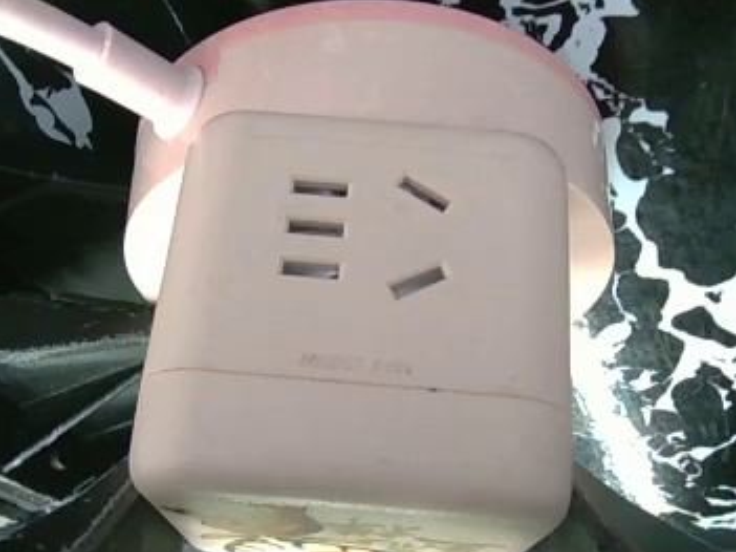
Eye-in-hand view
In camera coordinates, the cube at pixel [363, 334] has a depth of eleven centimetres.
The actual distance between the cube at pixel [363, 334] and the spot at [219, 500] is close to three centimetres.
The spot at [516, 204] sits twelve centimetres from the camera.
